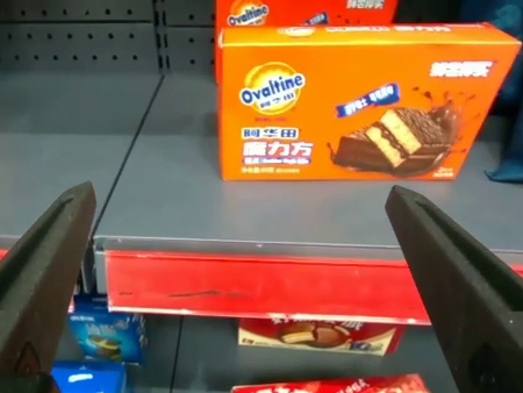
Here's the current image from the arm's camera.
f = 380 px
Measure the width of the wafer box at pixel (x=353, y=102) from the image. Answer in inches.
approximately 4.2 in
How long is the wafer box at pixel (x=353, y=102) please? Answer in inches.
approximately 7.1 in
